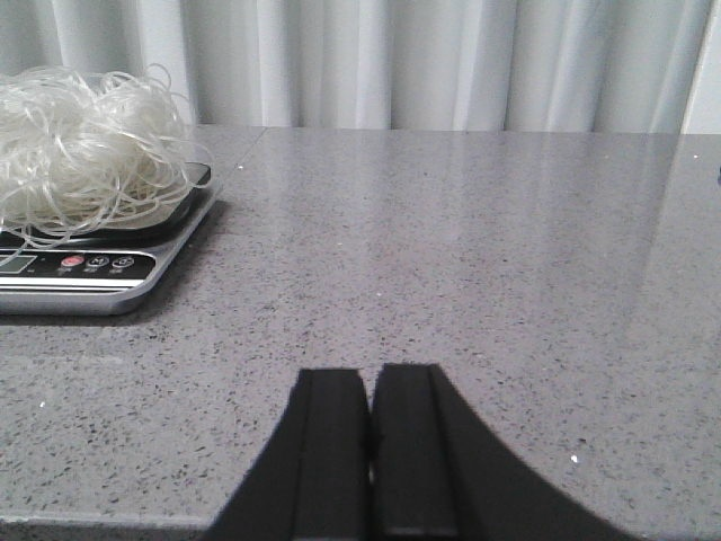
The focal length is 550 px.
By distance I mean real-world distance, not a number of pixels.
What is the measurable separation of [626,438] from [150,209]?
30.3cm

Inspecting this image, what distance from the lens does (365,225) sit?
43.9cm

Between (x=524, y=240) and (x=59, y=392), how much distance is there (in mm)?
317

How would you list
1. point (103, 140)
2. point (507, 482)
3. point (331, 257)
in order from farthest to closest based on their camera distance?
point (331, 257) > point (103, 140) > point (507, 482)

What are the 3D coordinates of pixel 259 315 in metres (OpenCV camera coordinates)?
(-0.056, 0.033, 0.317)

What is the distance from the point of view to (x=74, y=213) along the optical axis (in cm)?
35.3

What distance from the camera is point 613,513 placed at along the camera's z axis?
0.658 ft

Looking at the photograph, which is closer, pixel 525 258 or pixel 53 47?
pixel 525 258

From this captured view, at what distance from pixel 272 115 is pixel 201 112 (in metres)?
0.099

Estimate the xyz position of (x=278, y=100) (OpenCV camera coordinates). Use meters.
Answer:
(-0.106, -0.212, 0.754)

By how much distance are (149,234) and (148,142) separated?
65 millimetres

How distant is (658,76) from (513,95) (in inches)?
7.22

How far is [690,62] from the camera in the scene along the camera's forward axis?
71.6cm

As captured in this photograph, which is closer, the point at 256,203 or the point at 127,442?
the point at 127,442

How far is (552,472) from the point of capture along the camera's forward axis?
0.217m

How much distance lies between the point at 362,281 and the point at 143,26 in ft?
1.826

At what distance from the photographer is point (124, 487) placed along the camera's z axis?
8.18 inches

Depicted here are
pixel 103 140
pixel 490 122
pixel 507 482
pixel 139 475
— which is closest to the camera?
pixel 507 482

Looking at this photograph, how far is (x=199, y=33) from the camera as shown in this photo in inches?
28.56

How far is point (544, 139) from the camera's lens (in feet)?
2.337

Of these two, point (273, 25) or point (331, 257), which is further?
point (273, 25)

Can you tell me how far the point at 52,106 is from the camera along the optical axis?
13.57 inches

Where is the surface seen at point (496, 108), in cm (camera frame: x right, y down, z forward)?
(19.0, -20.2, 75.8)
